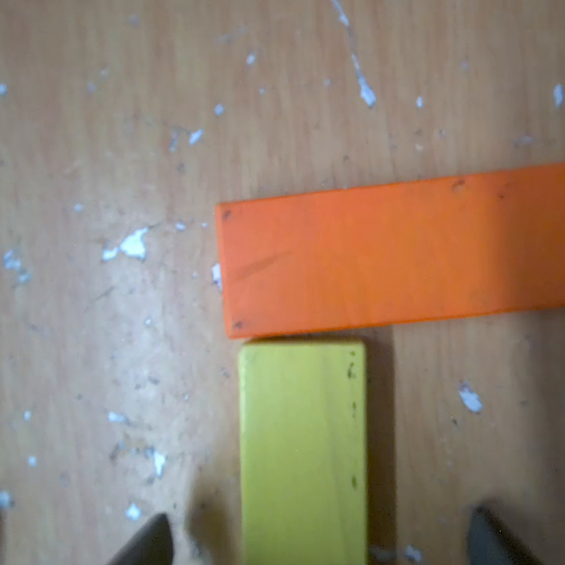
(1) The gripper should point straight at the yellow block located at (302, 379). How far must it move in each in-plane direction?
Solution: 0.2 cm left and 3.7 cm up
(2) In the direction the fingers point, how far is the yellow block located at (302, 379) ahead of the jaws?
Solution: 0.8 cm
